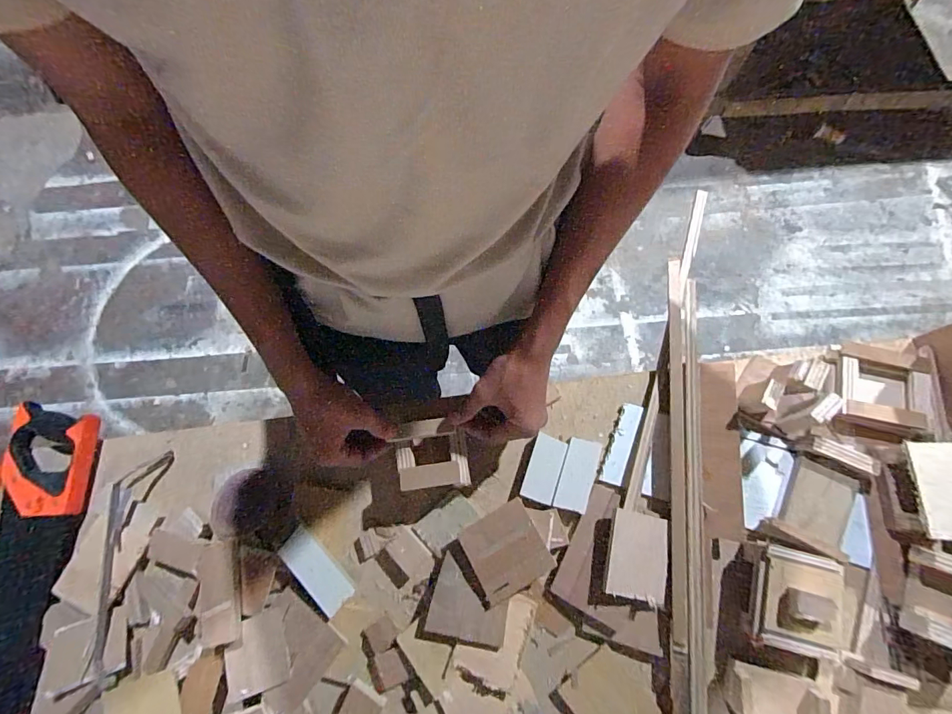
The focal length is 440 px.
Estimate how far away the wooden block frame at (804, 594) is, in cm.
45.6
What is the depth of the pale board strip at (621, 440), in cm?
53.8
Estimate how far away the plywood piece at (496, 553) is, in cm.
49.1
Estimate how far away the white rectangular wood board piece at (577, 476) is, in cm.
52.2
